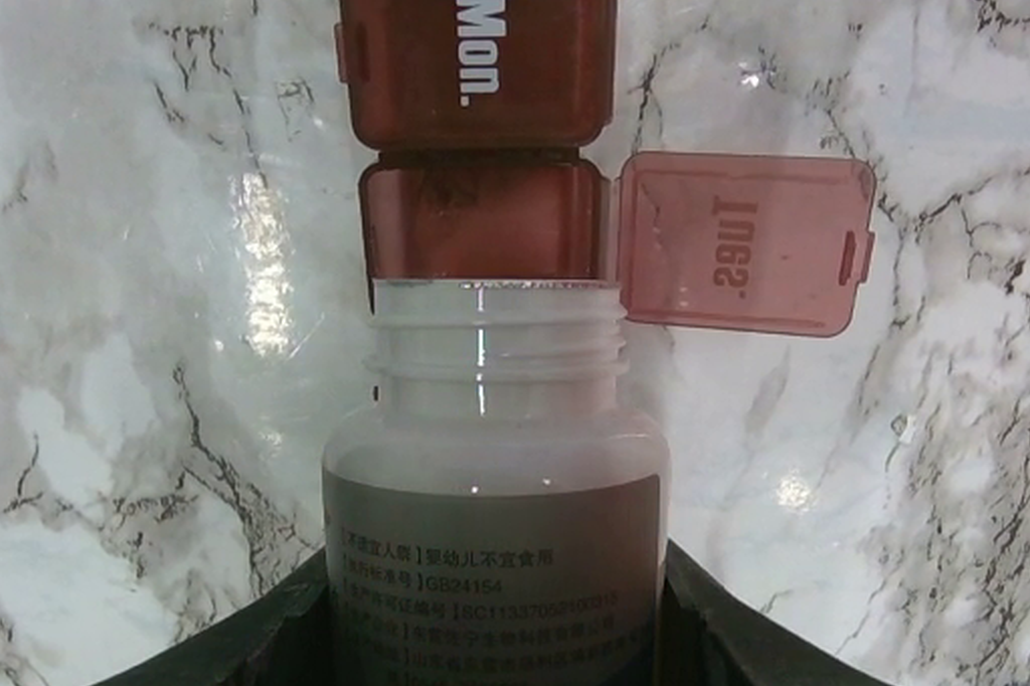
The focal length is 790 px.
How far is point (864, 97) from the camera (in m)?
0.14
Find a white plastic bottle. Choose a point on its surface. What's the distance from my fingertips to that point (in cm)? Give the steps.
Where the fingertips would meet: at (504, 549), depth ≈ 14.9 cm
White plastic bottle: at (497, 495), depth ≈ 9.5 cm
Forward = object depth − fingertip depth = 9.5 − 14.9 = -5.4 cm
Right of the fingertips ≈ 0.1 cm
Down from the fingertips ≈ -1.3 cm
Straight-line distance = √(forward² + right² + down²) = √((-5.4)² + 0.1² + (-1.3)²) = 5.6 cm
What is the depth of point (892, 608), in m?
0.20
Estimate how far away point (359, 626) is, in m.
0.11
